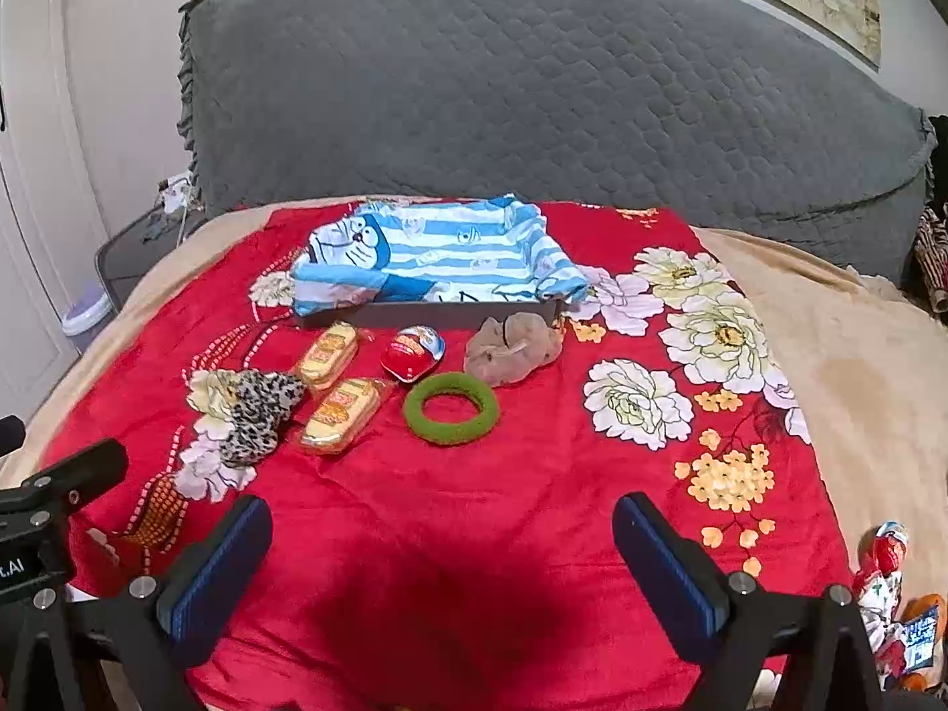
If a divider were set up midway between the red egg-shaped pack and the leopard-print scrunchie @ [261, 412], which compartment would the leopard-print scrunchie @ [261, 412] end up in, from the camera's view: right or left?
left

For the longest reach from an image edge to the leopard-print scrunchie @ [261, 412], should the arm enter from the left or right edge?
right

